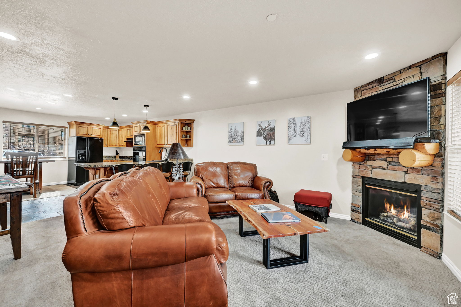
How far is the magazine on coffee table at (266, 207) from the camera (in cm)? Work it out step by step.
Edge pixels: (248, 205), (280, 209)
Actual size ≈ 40.5 cm
Size in the image = √((280 - 248)² + (209 - 205)²) = 32 px
Focal length ≈ 190 px
Distance = focal length · actual size / size in the image = 190 · 40.5 / 32 = 240.5 cm
